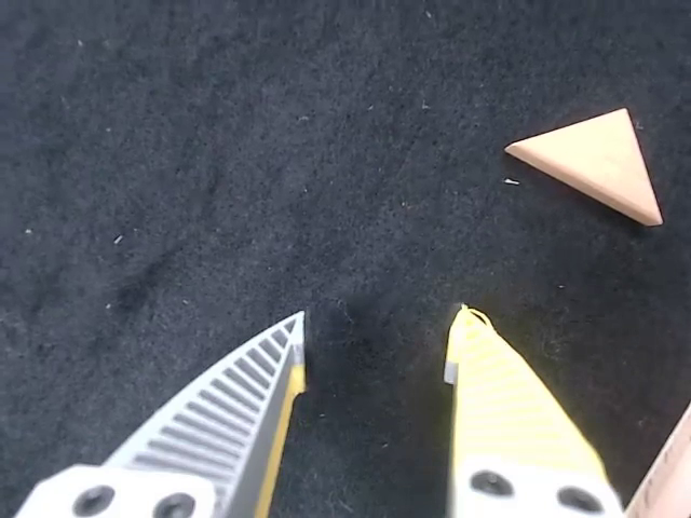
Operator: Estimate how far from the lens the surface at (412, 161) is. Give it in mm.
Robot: 144 millimeters
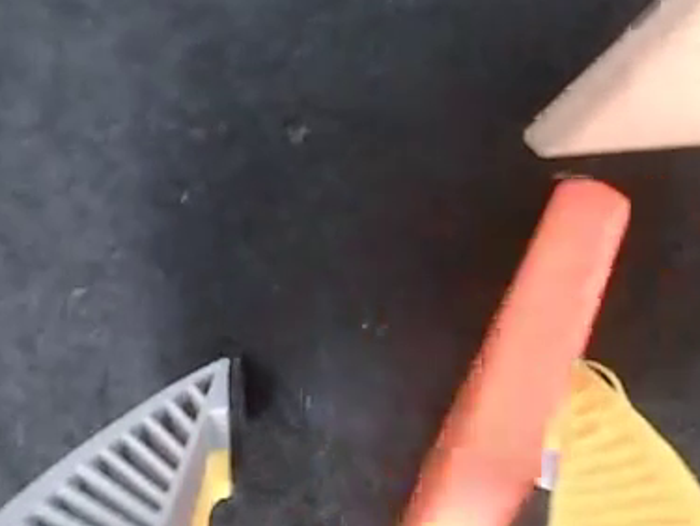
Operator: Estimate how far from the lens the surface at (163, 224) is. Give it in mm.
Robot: 101 millimeters
